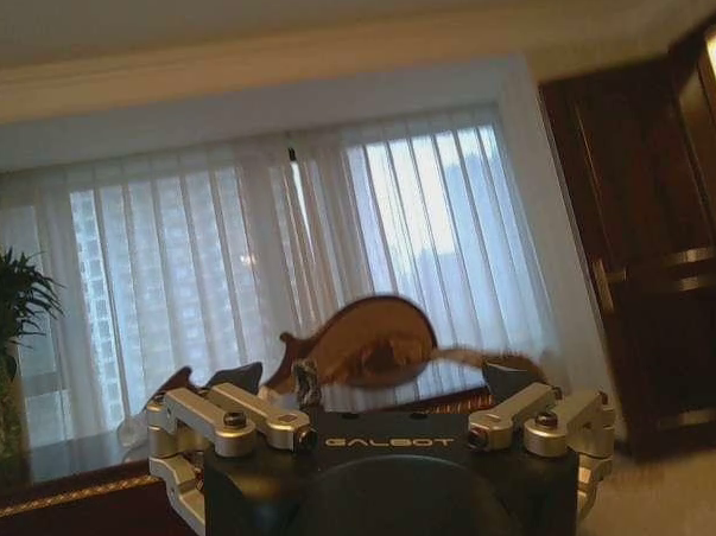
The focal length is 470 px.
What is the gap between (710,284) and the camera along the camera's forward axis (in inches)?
85.83

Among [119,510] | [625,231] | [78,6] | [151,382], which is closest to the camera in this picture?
[119,510]

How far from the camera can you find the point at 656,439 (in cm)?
219.3

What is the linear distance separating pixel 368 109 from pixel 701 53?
169.9cm

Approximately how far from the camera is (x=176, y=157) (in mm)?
3062

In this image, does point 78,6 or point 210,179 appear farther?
point 210,179

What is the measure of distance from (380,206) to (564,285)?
1288 mm

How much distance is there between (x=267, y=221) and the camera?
10.161 ft

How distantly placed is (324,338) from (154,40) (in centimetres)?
166.9

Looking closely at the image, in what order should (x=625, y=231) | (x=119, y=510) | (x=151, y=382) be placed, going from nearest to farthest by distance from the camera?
(x=119, y=510), (x=625, y=231), (x=151, y=382)

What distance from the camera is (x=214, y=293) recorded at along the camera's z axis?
299.9cm

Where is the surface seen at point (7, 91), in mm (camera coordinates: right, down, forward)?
(-1652, -833, 2135)

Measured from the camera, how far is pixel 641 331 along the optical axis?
2206 mm

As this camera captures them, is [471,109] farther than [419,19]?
Yes

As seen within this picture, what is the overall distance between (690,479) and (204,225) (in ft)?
9.525

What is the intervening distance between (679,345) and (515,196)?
144.4 cm

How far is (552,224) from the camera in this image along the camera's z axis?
2488 millimetres

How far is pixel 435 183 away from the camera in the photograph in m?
3.240

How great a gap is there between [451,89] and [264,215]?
1425 millimetres

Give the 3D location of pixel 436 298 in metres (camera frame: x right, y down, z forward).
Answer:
(0.530, 0.204, 3.152)

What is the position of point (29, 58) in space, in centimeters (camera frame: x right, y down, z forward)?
(-152.1, -97.0, 209.3)

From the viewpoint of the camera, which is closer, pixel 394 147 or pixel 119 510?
pixel 119 510

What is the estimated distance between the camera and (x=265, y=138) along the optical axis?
315.7cm
